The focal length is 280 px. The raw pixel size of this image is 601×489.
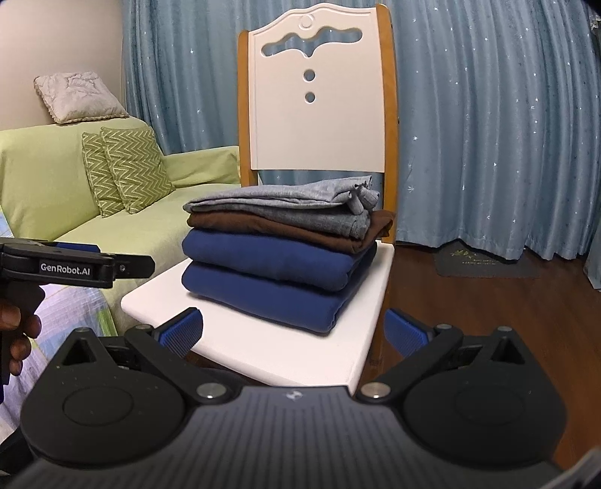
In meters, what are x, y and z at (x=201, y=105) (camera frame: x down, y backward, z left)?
(-0.749, -1.382, 0.519)

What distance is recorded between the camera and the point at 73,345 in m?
0.061

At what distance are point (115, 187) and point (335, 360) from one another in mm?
1119

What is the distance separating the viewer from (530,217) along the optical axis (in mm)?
1056

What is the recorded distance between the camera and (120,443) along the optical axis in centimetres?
3.4

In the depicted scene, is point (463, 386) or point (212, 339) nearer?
point (463, 386)

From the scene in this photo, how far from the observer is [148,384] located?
5.3 centimetres

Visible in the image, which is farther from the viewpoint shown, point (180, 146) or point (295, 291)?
point (180, 146)

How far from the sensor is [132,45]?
3.844 feet

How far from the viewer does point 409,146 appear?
3.920 feet

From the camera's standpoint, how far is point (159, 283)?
47.4 cm

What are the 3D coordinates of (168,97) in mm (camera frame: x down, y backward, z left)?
(-814, -1345, 722)

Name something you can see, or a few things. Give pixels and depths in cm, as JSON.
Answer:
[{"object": "chair seat", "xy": [271, 350], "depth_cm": 31.1}]

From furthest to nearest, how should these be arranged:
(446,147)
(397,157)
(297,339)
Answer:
1. (446,147)
2. (397,157)
3. (297,339)

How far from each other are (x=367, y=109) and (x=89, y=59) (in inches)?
64.92

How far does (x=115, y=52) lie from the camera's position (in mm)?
1202

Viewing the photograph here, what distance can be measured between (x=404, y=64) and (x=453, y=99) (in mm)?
283

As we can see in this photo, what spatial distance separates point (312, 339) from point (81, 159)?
1.164 meters
